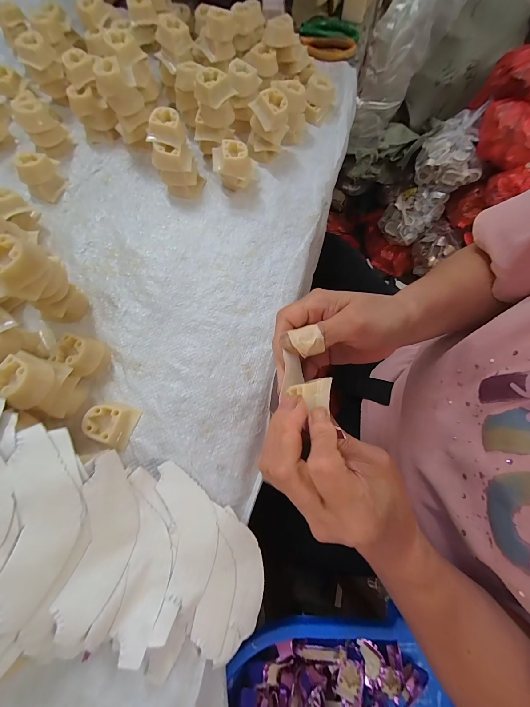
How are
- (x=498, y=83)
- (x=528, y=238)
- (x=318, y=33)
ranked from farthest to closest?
(x=498, y=83), (x=318, y=33), (x=528, y=238)

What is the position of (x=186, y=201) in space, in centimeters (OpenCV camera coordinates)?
(-10.1, -19.6, 33.4)

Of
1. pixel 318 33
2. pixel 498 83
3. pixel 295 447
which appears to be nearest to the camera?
pixel 295 447

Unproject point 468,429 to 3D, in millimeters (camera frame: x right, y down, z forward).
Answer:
(169, 63, 215)

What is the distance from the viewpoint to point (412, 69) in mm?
838

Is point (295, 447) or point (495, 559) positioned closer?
point (295, 447)

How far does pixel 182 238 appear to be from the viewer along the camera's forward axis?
317 mm

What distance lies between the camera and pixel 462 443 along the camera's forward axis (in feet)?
0.71

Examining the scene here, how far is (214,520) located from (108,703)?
133 mm

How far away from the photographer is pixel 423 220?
3.257ft

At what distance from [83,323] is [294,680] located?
47.7 cm

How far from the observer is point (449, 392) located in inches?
9.43

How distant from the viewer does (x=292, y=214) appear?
1.094 ft

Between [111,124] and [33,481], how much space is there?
1.427 feet

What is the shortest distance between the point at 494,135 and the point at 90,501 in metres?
1.31

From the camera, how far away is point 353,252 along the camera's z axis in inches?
46.17

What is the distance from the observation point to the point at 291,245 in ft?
1.05

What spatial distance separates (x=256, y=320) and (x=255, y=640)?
331 millimetres

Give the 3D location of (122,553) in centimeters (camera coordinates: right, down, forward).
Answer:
(-10.4, 14.7, 19.0)

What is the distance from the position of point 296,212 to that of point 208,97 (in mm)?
157

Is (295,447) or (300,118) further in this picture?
(300,118)

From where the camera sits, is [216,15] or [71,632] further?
[216,15]

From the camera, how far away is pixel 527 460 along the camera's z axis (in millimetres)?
172
